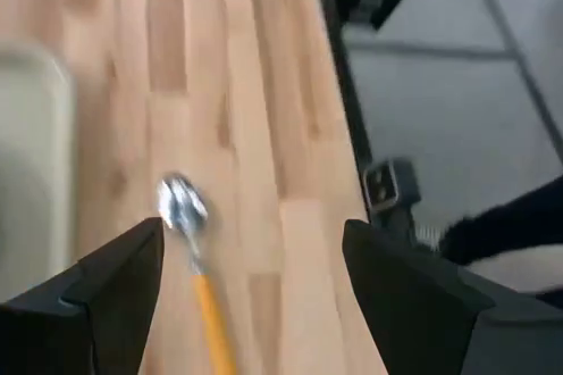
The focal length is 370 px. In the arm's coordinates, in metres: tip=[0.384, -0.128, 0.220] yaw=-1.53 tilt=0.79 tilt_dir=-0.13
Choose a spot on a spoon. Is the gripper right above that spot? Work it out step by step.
Spoon: pixel (187, 222)
Going straight down, the gripper lands at: (197, 305)
Gap right in the image: about -0.012 m
Gap up in the image: about 0.074 m
Image right, in the arm's axes = (cos(yaw), sin(yaw)) = (cos(-1.53), sin(-1.53)) = (0.041, -0.999)
Image up, in the arm's axes = (-sin(yaw), cos(yaw)) = (0.999, 0.041)
Move = gap right * image right + gap up * image up = -0.012 * (0.041, -0.999) + 0.074 * (0.999, 0.041) = (0.073, 0.015) m
Goal = tip + move = (0.384, -0.128) + (0.073, 0.015) = (0.457, -0.113) m
Distance to move = sqrt(0.073^2 + 0.015^2) = 0.075 m
Lined up (within 0.02 m)? 0.075 >= 0.02, so no
